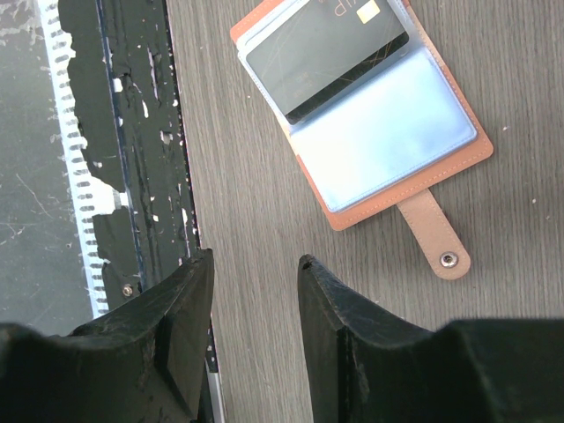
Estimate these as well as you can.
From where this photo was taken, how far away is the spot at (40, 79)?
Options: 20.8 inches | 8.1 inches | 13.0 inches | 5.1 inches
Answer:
13.0 inches
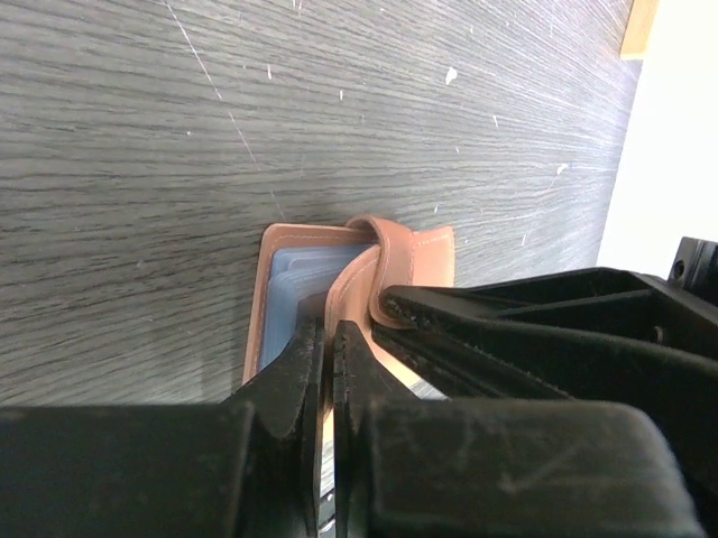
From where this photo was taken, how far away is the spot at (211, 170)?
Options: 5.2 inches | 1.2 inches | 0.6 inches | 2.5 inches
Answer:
5.2 inches
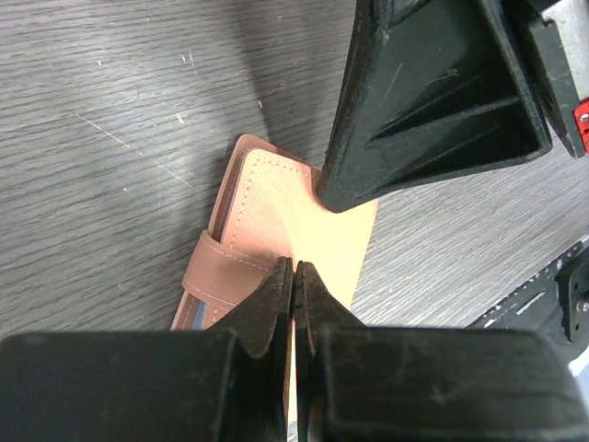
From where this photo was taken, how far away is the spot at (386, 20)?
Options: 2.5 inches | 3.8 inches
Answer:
3.8 inches
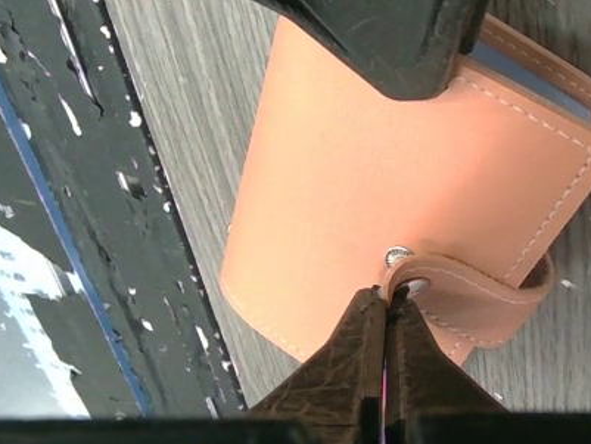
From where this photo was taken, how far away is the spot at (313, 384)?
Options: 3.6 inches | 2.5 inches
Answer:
3.6 inches
